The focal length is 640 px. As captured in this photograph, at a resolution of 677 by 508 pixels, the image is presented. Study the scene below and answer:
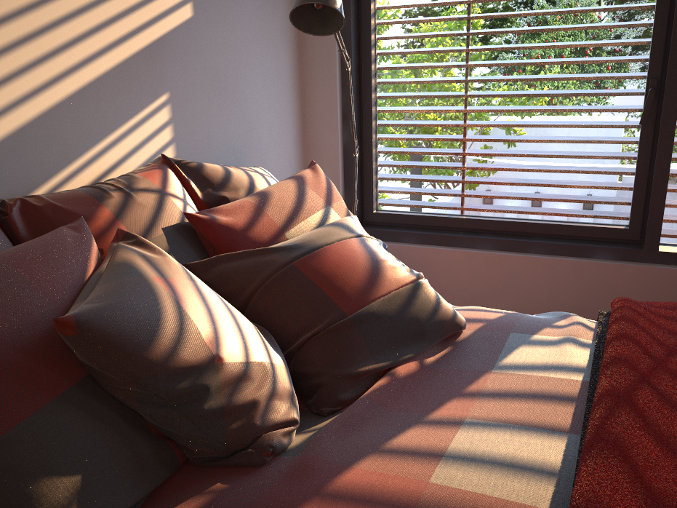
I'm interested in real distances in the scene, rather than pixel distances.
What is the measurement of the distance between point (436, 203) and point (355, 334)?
1.88 metres

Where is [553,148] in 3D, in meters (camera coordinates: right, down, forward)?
(1.02, -0.50, 3.09)

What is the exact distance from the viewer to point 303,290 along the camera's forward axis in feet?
5.60

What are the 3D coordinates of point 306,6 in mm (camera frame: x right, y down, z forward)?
(-115, -887, 2374)

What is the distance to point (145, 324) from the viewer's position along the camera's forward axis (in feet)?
4.06

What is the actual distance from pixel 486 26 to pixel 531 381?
2.04m

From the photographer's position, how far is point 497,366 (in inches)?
66.7

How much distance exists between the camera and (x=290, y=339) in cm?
166

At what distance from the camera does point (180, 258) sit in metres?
1.83

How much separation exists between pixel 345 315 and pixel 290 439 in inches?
16.0

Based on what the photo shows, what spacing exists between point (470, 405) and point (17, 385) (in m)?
0.95

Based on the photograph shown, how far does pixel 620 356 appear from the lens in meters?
1.48

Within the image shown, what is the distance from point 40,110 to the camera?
190 cm

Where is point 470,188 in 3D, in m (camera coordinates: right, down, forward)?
(0.67, -0.33, 3.30)

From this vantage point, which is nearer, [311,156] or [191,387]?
[191,387]

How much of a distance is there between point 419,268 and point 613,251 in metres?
0.92

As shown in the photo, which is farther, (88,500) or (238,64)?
(238,64)

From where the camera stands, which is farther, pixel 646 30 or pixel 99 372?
pixel 646 30

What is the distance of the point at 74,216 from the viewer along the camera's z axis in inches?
65.6

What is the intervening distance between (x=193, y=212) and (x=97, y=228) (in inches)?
15.6

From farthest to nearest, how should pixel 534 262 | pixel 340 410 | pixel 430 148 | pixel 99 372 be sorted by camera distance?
1. pixel 430 148
2. pixel 534 262
3. pixel 340 410
4. pixel 99 372

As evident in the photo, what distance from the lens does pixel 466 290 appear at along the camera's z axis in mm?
3265

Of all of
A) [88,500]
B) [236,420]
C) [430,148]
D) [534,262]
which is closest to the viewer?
[88,500]
